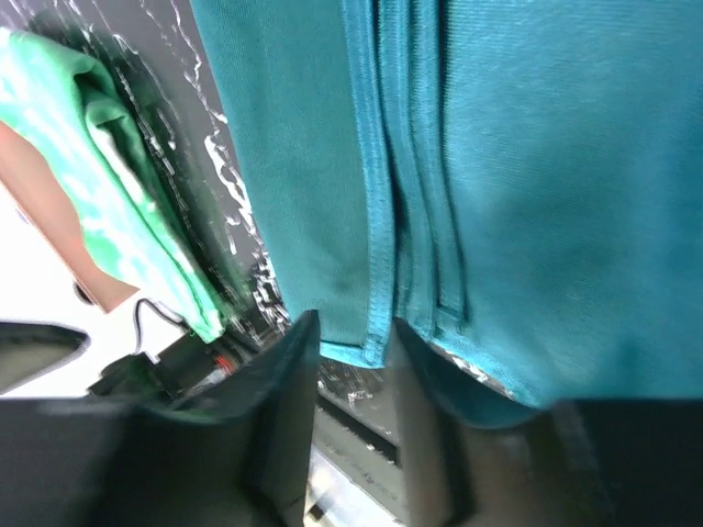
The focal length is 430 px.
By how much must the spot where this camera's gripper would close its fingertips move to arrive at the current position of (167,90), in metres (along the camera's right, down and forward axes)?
(-0.094, -0.110, 0.068)

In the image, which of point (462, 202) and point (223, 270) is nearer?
point (462, 202)

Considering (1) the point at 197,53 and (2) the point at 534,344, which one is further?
(1) the point at 197,53

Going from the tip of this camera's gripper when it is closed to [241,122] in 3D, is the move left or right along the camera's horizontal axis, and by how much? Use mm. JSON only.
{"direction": "left", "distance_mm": 35}

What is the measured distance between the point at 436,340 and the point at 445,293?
27 millimetres

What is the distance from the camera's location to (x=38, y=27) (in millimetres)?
321

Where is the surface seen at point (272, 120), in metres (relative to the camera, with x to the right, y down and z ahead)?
(-0.025, -0.045, 0.131)

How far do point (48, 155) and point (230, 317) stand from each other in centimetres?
24.4

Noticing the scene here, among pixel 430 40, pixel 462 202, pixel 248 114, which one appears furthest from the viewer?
pixel 248 114

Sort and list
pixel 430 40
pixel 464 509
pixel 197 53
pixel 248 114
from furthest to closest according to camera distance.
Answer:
pixel 197 53, pixel 248 114, pixel 430 40, pixel 464 509

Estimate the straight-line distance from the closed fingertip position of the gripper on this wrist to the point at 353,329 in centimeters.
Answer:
1.6

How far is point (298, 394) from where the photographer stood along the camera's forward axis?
3.63 inches

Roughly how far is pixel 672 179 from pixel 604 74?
0.021 meters

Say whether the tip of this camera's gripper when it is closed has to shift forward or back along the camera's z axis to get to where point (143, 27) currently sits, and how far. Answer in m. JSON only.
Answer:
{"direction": "forward", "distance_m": 0.047}

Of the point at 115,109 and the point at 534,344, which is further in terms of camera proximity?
the point at 115,109

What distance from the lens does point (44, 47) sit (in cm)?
27.6

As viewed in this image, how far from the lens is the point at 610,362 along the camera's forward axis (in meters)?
0.102

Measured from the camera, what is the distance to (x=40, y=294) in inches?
27.11

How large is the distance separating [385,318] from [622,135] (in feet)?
0.317

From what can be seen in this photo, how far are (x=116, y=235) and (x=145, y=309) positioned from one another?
0.623 ft

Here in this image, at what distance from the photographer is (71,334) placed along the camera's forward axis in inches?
4.95

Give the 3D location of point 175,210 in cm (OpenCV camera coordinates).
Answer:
(-14.1, -4.5, 33.5)

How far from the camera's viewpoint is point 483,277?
0.125 metres

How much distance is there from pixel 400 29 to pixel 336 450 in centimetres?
39.9

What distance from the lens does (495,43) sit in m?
0.083

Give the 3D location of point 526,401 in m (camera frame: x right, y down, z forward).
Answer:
(0.056, 0.044, 0.141)

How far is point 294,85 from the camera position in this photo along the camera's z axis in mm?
121
